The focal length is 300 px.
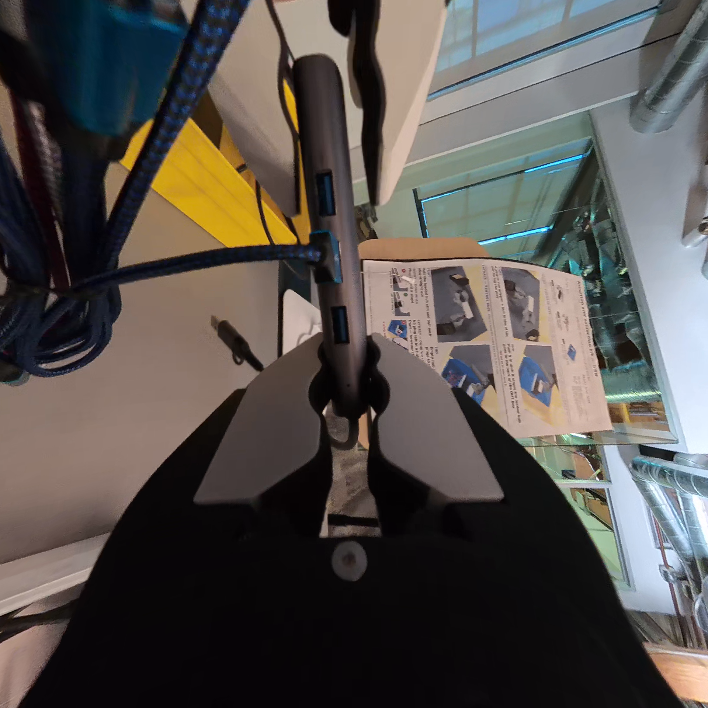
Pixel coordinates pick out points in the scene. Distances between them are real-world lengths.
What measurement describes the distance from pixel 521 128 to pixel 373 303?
3294 millimetres

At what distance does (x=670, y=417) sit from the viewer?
2127mm

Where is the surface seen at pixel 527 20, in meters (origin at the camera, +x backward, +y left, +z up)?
(-2.311, -1.347, 2.598)

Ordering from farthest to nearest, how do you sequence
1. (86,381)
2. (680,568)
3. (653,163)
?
(680,568) → (653,163) → (86,381)

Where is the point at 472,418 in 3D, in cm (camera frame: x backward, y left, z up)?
(-8.4, -3.4, -1.8)

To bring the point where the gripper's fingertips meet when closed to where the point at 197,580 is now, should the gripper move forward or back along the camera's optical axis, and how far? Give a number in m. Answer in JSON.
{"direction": "back", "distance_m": 0.097}

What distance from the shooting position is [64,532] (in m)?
0.206

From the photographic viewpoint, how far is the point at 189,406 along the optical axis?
313 millimetres

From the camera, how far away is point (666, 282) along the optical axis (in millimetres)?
2225

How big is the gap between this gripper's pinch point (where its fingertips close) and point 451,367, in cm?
33.7

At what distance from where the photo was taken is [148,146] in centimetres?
6.5

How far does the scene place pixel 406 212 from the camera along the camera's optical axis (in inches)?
171.01

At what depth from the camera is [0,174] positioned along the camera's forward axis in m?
0.065

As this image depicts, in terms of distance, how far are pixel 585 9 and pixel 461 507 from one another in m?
3.876

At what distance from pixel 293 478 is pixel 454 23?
3.520m

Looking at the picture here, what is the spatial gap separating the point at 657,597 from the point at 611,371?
2267 mm

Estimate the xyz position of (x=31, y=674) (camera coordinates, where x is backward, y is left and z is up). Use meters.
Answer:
(-0.183, 0.199, -0.198)

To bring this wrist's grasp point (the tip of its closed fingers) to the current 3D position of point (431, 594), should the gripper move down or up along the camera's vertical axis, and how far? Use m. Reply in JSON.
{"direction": "down", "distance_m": 0.044}

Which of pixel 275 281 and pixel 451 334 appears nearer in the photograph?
pixel 451 334

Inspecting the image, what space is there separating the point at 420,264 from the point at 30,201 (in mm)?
464

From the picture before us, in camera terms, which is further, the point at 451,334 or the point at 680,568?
the point at 680,568

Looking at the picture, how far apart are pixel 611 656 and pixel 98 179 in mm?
131

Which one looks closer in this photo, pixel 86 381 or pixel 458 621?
pixel 458 621

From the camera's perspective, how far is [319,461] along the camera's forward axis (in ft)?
0.237

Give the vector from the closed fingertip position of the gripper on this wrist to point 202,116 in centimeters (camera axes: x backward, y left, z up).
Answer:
(-20.9, 17.9, 27.7)

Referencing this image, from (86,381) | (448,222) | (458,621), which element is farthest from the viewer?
(448,222)

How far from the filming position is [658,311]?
2.210m
